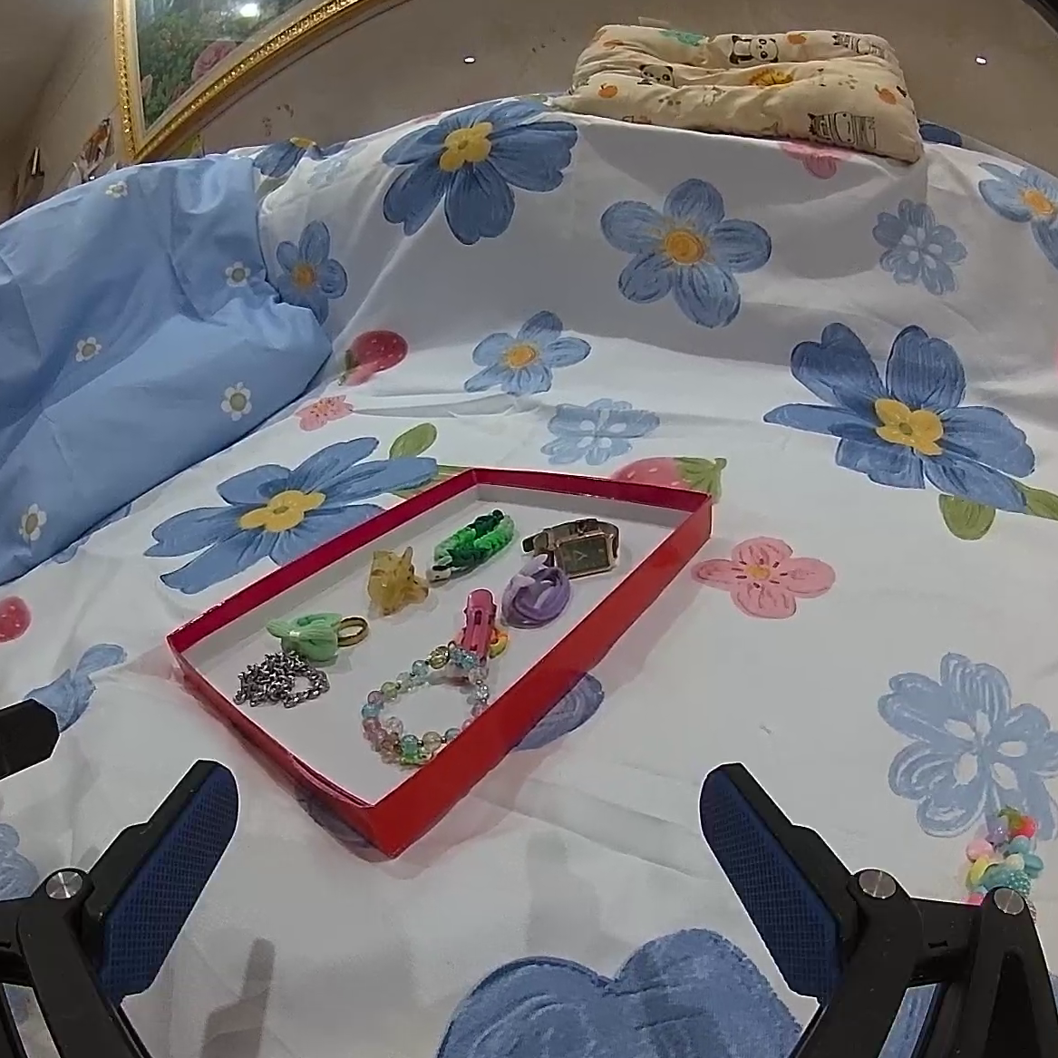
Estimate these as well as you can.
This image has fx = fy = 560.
**Measured side to side, is the purple scrunchie larger than 7.2 centimeters?**
No.

**Estimate the camera's range to the blue pillow. Answer in a sentence.**
The camera is 67.7 centimeters from the blue pillow.

